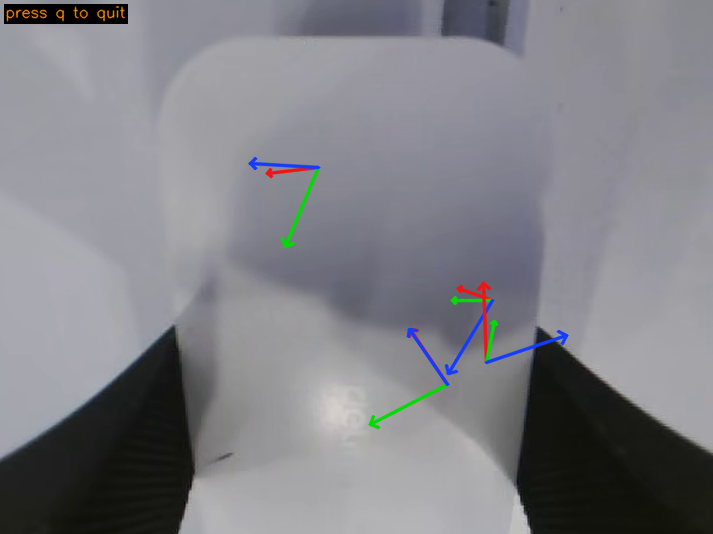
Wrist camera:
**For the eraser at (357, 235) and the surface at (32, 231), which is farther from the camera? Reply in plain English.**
Farther: the surface at (32, 231)

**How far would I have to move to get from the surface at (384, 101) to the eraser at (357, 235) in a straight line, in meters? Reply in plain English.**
0.022 m or so.

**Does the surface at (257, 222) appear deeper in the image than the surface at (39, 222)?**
no

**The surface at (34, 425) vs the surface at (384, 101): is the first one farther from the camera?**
yes

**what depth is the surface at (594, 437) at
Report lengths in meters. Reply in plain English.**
The camera is 0.080 m from the surface at (594, 437).

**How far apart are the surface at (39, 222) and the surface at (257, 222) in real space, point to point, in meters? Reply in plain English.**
About 0.067 m, straight-line.

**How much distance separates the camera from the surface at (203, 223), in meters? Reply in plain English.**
0.097 m.

